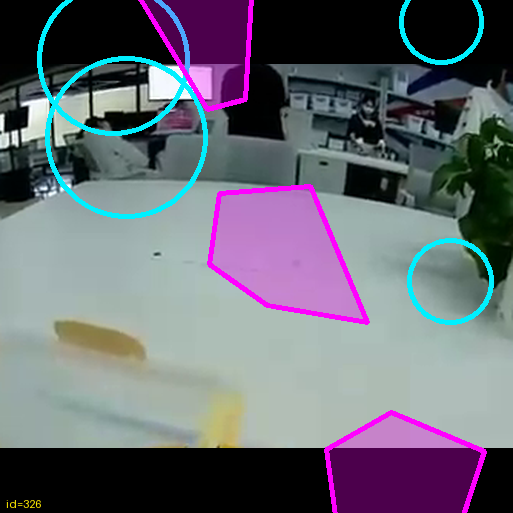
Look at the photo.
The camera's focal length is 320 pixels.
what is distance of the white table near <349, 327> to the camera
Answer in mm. From the lens, the white table near <349, 327> is about 348 millimeters away.
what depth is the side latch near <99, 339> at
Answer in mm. The range from the camera to the side latch near <99, 339> is 154 millimeters.
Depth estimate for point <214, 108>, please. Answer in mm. In camera coordinates, point <214, 108> has a depth of 3933 millimeters.
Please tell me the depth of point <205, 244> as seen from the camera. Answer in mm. From where the picture was taken, point <205, 244> is about 532 millimeters away.
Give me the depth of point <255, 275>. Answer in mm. Measured from the camera, point <255, 275> is 442 millimeters away.
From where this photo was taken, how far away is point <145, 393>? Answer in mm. The range from the camera to point <145, 393> is 214 millimeters.
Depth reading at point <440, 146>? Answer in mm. The photo places point <440, 146> at a depth of 4137 millimeters.
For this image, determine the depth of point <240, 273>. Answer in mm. Point <240, 273> appears at a camera distance of 445 millimeters.
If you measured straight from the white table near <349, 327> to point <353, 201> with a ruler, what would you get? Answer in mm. A string stretched from the white table near <349, 327> to point <353, 201> would measure 714 millimeters.
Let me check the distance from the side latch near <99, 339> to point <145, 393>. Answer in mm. A straight line from the side latch near <99, 339> to point <145, 393> would be 84 millimeters long.
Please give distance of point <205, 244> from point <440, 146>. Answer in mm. As the crow flies, point <205, 244> to point <440, 146> is 4941 millimeters.
